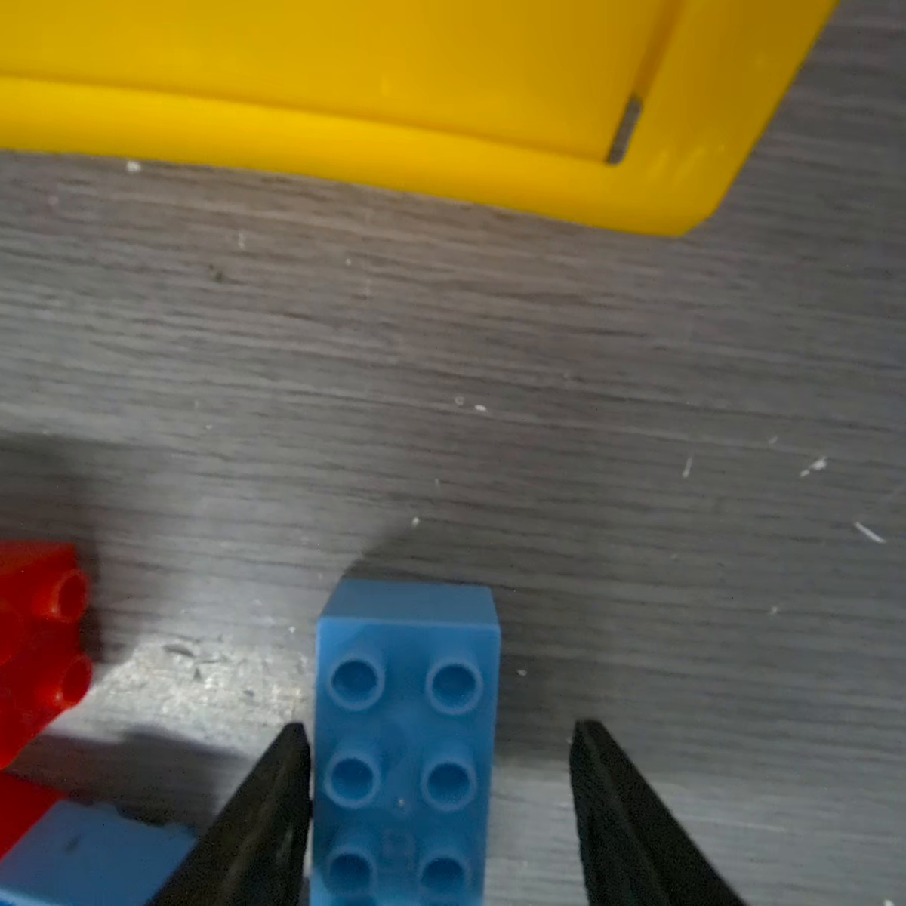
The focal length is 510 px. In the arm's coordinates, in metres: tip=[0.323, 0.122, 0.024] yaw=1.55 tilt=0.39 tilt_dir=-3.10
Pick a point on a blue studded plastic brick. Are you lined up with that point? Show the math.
Blue studded plastic brick: at (409, 639)
Going straight down, the gripper lands at: (458, 745)
Offset right in the image ≈ -0.007 m
Offset up in the image ≈ 0.022 m
Image right, in the arm's axes = (cos(yaw), sin(yaw)) = (cos(1.55), sin(1.55)) = (0.021, 1.000)
Image up, in the arm's axes = (-sin(yaw), cos(yaw)) = (-1.000, 0.021)
Move = offset right × image right + offset up × image up = -0.007 × (0.021, 1.000) + 0.022 × (-1.000, 0.021) = (-0.022, -0.007) m
New position = tip + move = (0.323, 0.122) + (-0.022, -0.007) = (0.301, 0.115) m
Distance to move = √((-0.022)² + (-0.007)²) = 0.023 m
Lined up (within 0.02 m)? 0.023 ≥ 0.02, so no
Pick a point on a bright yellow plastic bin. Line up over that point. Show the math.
Bright yellow plastic bin: at (590, 111)
Going straight down, the gripper lands at: (458, 745)
Offset right in the image ≈ 0.016 m
Offset up in the image ≈ 0.090 m
Image right, in the arm's axes = (cos(yaw), sin(yaw)) = (cos(1.55), sin(1.55)) = (0.021, 1.000)
Image up, in the arm's axes = (-sin(yaw), cos(yaw)) = (-1.000, 0.021)
Move = offset right × image right + offset up × image up = 0.016 × (0.021, 1.000) + 0.090 × (-1.000, 0.021) = (-0.090, 0.018) m
New position = tip + move = (0.323, 0.122) + (-0.090, 0.018) = (0.233, 0.140) m
Distance to move = √((-0.090)² + 0.018²) = 0.092 m
Lined up to begin with (within 0.02 m)? 0.092 ≥ 0.02, so no
